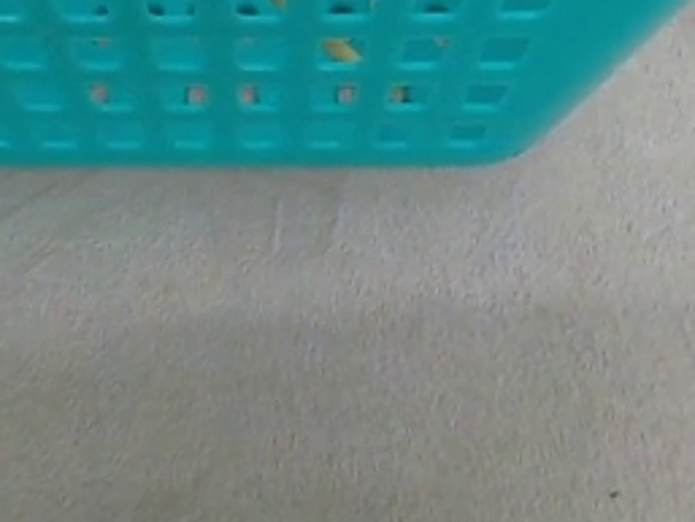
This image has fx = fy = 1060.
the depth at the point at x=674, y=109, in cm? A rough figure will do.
About 20 cm.
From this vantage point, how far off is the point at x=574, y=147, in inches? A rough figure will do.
About 7 in.
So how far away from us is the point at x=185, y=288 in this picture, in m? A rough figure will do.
I'd estimate 0.17 m.
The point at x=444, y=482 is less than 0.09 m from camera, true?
no
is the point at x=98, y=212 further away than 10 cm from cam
yes
